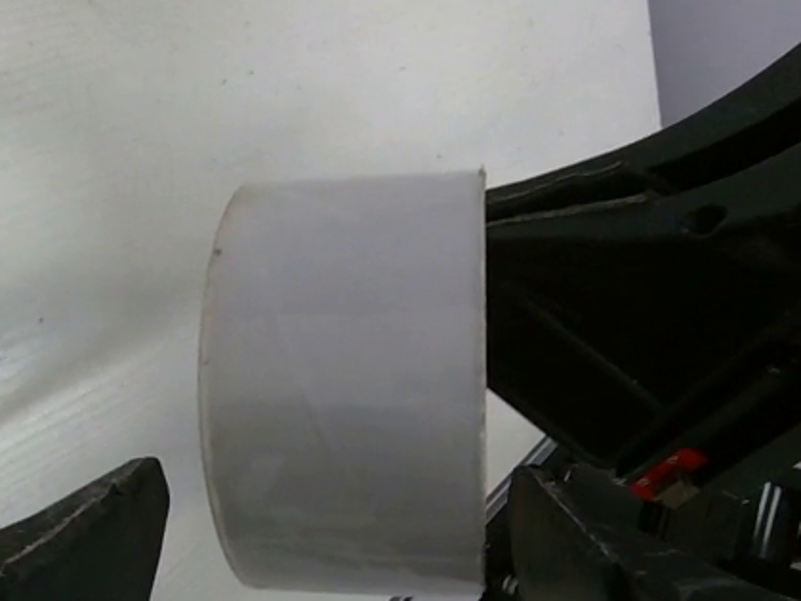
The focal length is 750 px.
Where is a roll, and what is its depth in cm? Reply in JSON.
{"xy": [348, 378], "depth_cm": 12.0}
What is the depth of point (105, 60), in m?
0.238
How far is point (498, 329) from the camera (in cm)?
17.2
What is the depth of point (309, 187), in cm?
14.2
